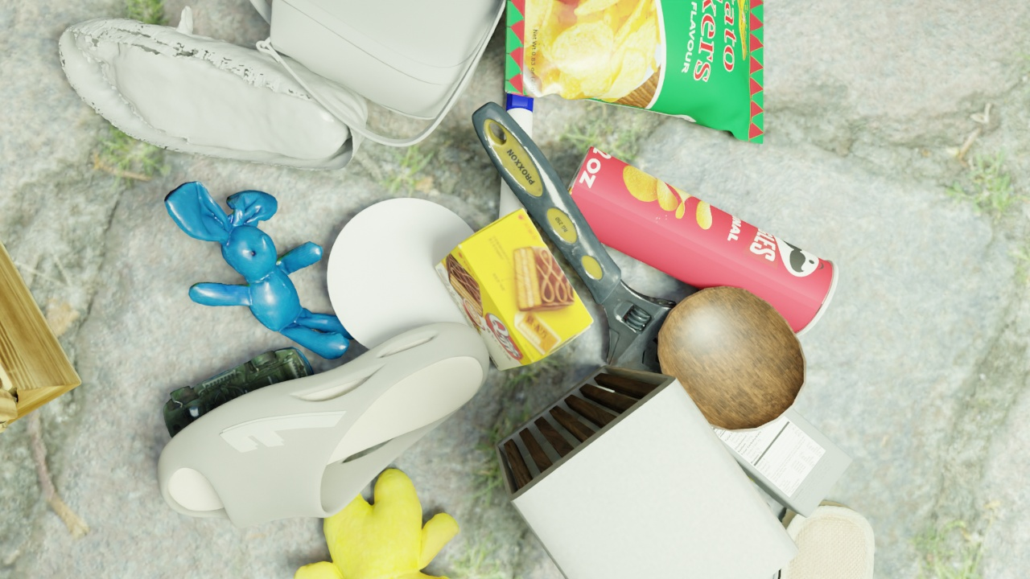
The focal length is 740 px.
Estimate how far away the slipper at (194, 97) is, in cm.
59.0
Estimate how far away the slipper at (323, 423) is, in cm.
55.4
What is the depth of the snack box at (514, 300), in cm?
57.9
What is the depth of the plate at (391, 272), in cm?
60.5
